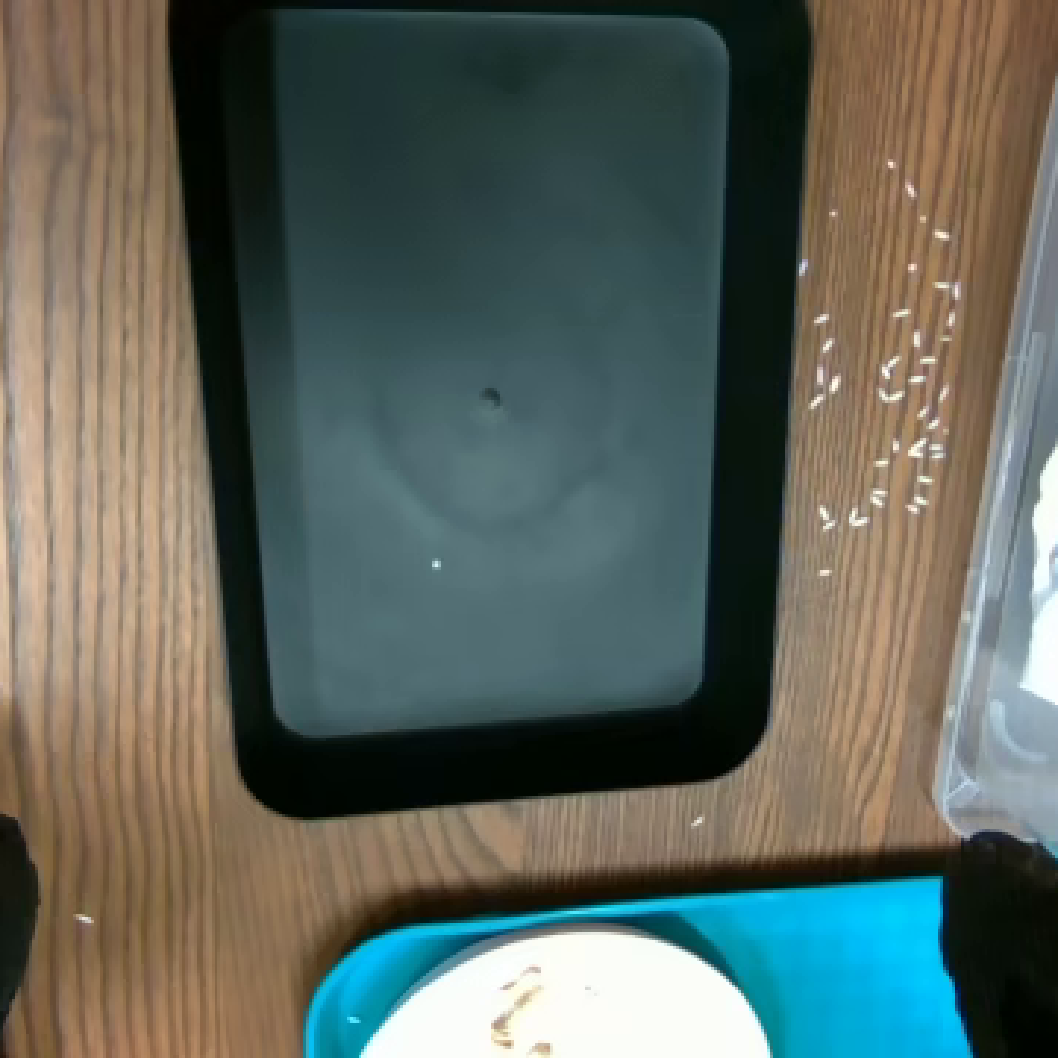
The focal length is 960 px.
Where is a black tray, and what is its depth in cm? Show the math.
Pixel: (495, 177)
Endpoints: (207, 408), (786, 408)
Size in the image = 786 - 207 = 579 px
Physical size ≈ 20.6 cm
Depth = focal length × physical size / size in the image = 960 × 20.6 / 579 = 34.2 cm
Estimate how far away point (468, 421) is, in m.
0.335
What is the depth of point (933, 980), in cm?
43.5
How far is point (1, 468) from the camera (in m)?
0.316
